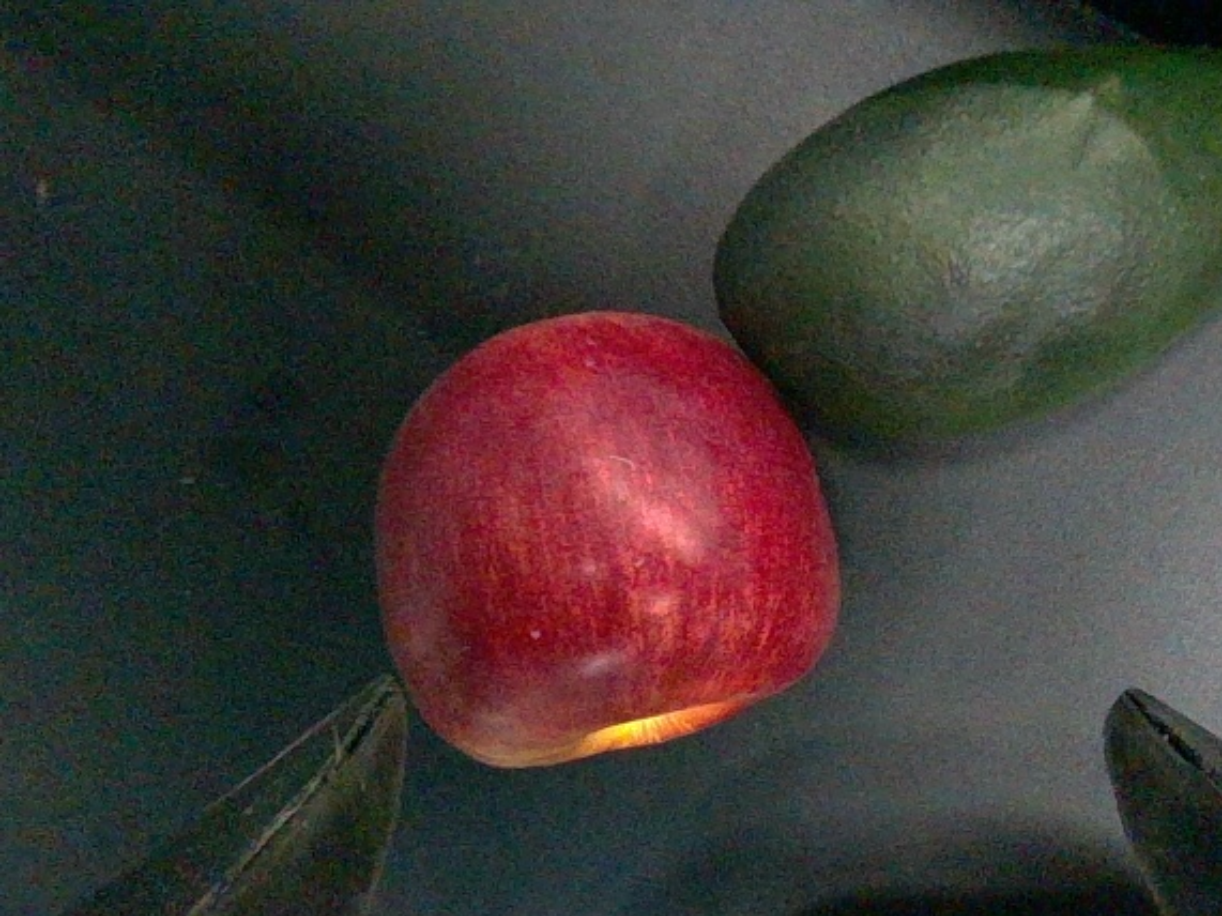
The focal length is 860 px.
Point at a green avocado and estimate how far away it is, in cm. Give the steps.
Pixel: (1028, 215)
Edges: (975, 59), (1092, 390)
Size in the image = √((1092 − 975)² + (390 − 59)²) = 351 px
Actual size ≈ 5.1 cm
Distance from the camera = focal length × actual size / size in the image = 860 × 5.1 / 351 = 12.5 cm
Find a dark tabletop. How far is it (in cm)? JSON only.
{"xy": [260, 257], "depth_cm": 21.3}
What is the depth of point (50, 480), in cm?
23.7
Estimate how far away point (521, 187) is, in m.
0.19
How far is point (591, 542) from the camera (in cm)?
11.4
